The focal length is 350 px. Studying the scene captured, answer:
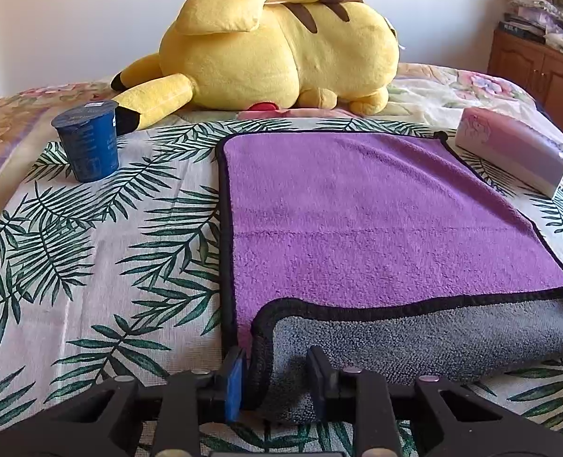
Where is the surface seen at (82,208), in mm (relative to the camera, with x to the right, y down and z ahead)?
(-173, -22, 271)

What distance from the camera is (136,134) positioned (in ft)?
1.300

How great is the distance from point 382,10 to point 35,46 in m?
1.584

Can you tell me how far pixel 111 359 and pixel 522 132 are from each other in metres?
0.479

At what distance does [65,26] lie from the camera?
3.718ft

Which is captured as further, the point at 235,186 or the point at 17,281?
the point at 235,186

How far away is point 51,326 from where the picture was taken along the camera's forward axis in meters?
0.173

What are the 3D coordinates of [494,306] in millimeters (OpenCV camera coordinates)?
(132, 44, 183)

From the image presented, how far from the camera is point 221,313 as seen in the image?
185 millimetres

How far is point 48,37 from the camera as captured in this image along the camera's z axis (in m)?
1.137

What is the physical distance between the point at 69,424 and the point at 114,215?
0.752 feet

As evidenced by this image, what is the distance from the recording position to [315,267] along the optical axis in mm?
219

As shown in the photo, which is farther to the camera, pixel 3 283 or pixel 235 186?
pixel 235 186

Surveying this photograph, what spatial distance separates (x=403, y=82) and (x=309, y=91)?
0.335 m

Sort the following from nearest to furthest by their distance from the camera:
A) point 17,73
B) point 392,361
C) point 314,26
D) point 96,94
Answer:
1. point 392,361
2. point 314,26
3. point 96,94
4. point 17,73

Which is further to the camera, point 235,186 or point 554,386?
point 235,186

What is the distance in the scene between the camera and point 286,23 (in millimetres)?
478

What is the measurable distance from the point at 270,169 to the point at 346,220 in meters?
0.094

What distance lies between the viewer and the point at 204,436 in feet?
0.437

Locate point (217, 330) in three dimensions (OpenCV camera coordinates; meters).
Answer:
(-0.034, 0.053, 0.178)

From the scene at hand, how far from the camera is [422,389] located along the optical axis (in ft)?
0.273

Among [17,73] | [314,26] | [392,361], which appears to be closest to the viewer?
[392,361]

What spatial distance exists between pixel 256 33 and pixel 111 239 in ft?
1.231
